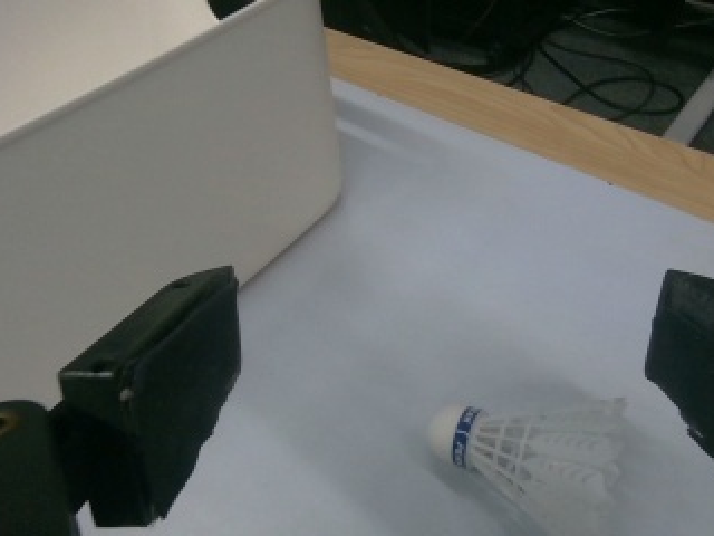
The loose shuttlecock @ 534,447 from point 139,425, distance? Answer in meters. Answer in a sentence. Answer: The distance separating the loose shuttlecock @ 534,447 and point 139,425 is roughly 0.156 meters.
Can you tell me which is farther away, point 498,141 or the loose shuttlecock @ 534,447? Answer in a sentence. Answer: Ranking point 498,141 and the loose shuttlecock @ 534,447 by depth, the farther comes out as point 498,141.
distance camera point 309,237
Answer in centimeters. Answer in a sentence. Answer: The camera sees point 309,237 at a depth of 31.5 centimeters.
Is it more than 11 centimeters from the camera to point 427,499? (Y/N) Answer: Y
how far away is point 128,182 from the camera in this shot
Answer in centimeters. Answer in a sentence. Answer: The camera is separated from point 128,182 by 19.4 centimeters.
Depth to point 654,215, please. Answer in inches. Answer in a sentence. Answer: The distance from the camera to point 654,215 is 11.6 inches.
